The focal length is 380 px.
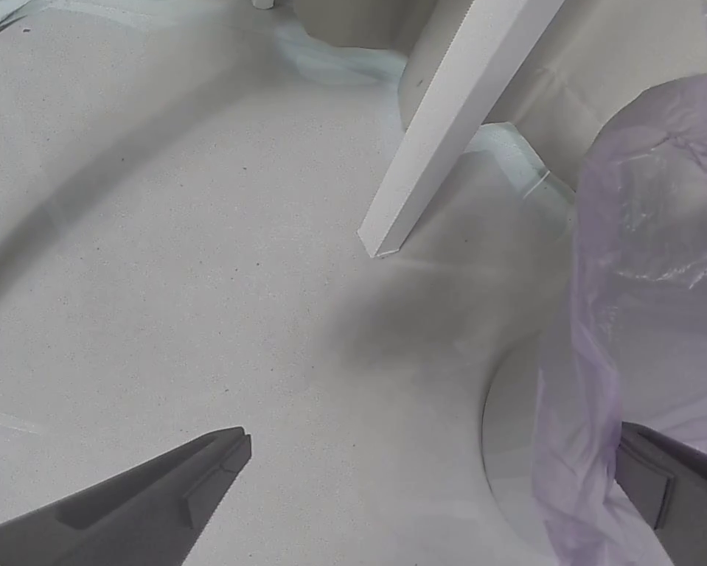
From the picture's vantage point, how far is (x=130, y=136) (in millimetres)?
276

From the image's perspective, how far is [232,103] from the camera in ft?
1.054

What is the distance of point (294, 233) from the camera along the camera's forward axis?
0.917 ft

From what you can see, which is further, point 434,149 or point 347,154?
point 347,154

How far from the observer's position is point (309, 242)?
0.917 feet

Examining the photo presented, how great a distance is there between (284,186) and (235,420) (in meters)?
0.175

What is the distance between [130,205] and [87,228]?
3.4 centimetres

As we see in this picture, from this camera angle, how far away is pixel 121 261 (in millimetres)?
234

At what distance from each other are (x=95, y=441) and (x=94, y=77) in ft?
1.004

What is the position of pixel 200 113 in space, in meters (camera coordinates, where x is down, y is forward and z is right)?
(-0.142, 0.305, -0.137)

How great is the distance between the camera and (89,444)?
0.610ft

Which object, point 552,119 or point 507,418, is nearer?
point 507,418

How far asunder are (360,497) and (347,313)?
0.117 metres

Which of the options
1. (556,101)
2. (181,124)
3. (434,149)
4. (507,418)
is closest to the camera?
(434,149)

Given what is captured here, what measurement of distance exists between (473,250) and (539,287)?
75mm

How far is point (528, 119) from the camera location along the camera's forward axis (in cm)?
37.5

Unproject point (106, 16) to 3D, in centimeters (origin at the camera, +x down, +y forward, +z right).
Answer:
(-28.6, 33.6, -29.1)

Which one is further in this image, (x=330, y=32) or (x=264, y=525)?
(x=330, y=32)

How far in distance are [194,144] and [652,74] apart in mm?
409

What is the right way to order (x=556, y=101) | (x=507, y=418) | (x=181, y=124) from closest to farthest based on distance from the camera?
(x=507, y=418) → (x=181, y=124) → (x=556, y=101)

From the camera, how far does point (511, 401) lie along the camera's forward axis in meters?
0.225

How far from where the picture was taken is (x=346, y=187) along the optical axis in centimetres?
31.3

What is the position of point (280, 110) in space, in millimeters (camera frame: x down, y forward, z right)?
(-158, 334, -71)
